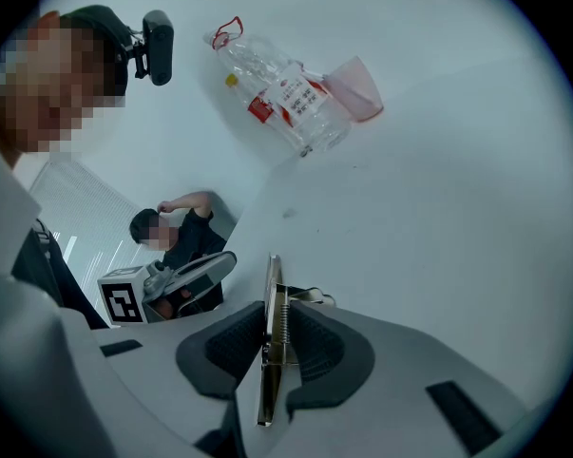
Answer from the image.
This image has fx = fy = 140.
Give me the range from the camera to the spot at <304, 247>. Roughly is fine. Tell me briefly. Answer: Approximately 156 mm.
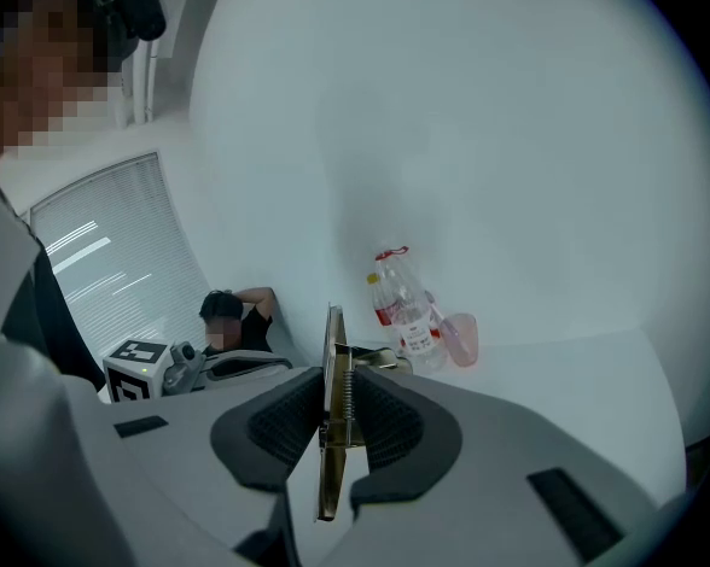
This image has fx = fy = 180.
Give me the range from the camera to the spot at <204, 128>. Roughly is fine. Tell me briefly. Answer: Approximately 603 mm.
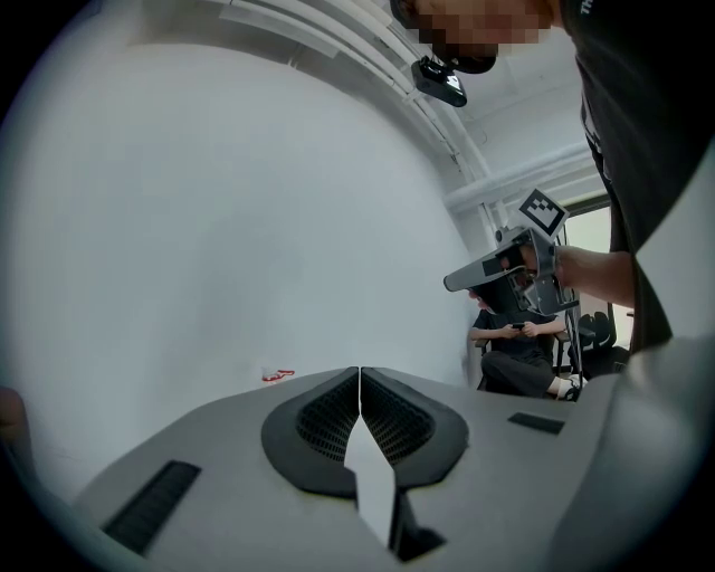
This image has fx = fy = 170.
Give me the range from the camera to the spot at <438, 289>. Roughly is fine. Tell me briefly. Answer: Approximately 1038 mm.
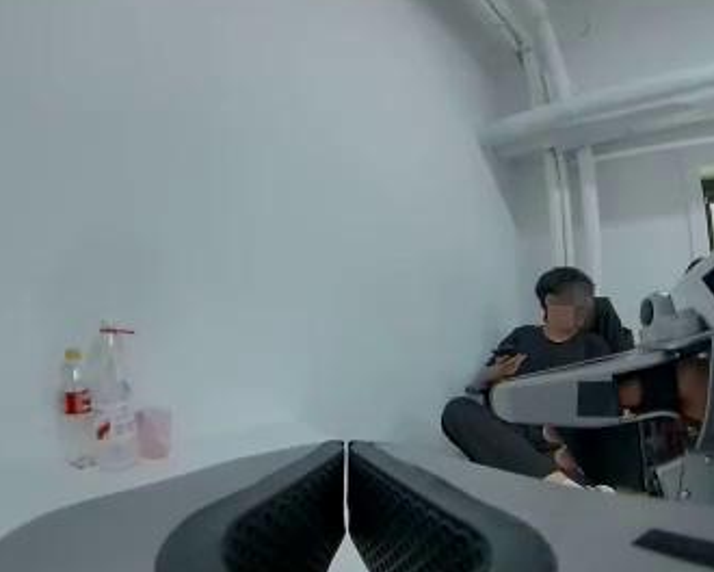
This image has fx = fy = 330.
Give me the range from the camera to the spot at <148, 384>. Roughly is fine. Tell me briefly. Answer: Approximately 656 mm.
